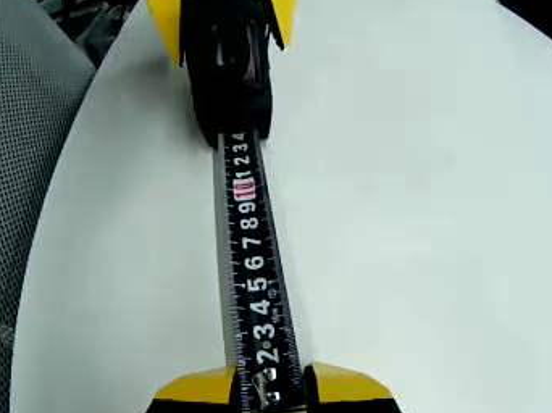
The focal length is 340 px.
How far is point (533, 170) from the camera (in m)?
0.18
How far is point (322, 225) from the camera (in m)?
0.16
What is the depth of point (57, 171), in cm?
20.2
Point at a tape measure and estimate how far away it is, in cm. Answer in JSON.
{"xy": [270, 371], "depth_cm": 11.6}
